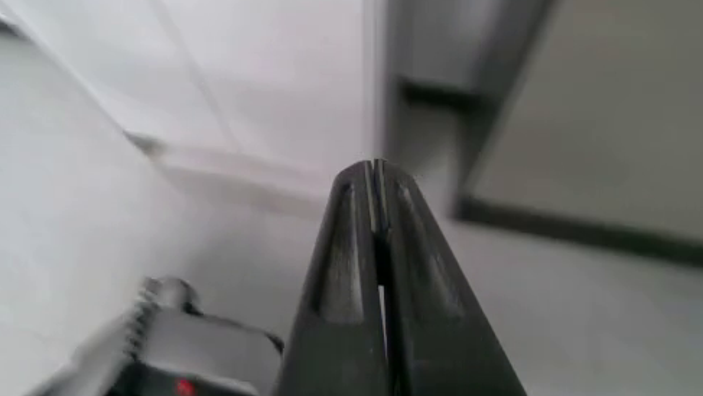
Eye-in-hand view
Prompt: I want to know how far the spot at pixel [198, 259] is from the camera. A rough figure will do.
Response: 1.10 meters

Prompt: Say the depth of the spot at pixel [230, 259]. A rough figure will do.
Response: 1.09 meters

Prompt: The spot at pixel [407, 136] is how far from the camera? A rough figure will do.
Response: 1.18 meters

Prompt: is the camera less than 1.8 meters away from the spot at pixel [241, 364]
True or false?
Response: true

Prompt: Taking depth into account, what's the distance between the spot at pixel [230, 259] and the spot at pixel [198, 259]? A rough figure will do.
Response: 0.08 meters

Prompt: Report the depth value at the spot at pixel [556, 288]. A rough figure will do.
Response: 1.05 meters

